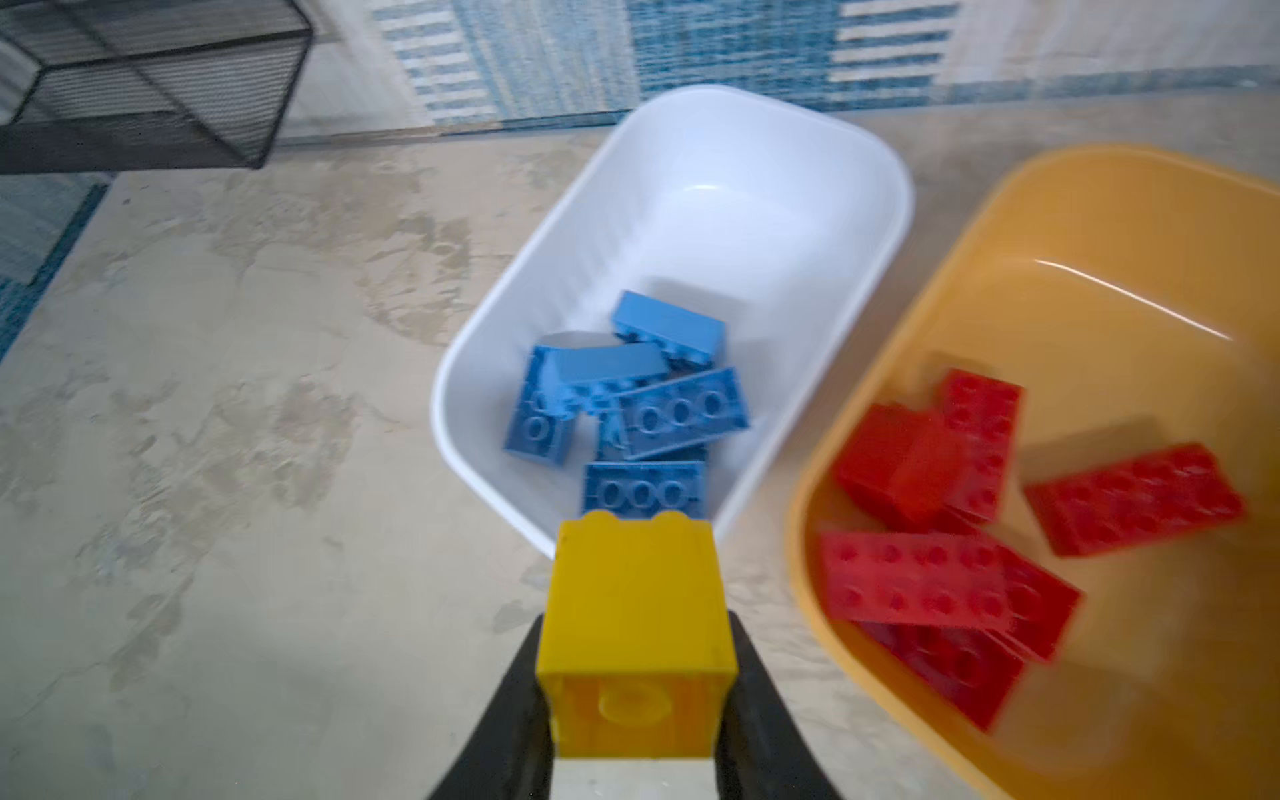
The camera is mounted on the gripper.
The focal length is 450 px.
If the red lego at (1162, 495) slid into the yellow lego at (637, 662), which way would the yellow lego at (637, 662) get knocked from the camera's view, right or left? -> Left
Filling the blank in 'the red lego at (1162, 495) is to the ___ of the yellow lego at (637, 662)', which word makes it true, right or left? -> Right
